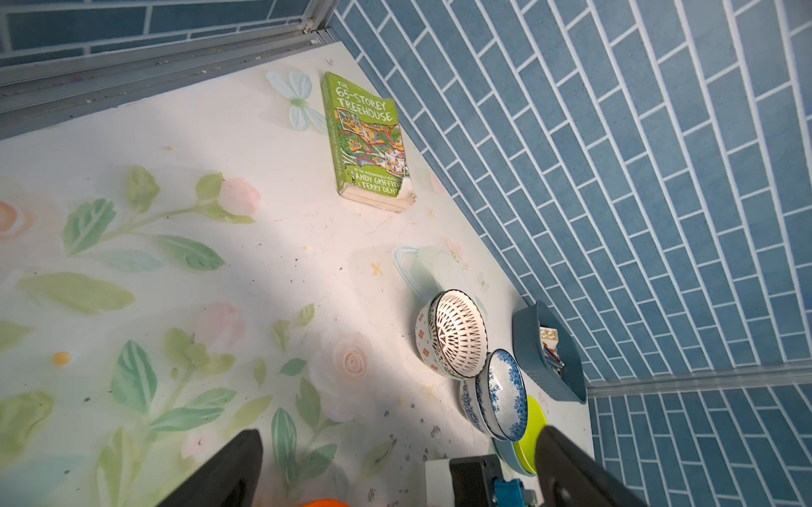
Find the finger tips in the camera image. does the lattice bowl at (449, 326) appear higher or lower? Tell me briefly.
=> In the camera image, the lattice bowl at (449, 326) appears higher than the finger tips.
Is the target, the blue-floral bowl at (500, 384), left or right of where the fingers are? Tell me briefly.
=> Hmm, right.
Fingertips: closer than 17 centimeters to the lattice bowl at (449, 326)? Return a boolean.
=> False
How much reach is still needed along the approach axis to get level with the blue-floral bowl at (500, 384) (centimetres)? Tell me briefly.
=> 28.1 centimeters along the approach axis.
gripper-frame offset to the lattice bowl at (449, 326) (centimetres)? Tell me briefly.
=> It's 8.3 centimeters right, 18.4 centimeters down and 29.6 centimeters forward.
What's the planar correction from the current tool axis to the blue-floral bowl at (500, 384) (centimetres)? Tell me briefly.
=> The gripper should go 17.3 centimeters right and 28.5 centimeters down.
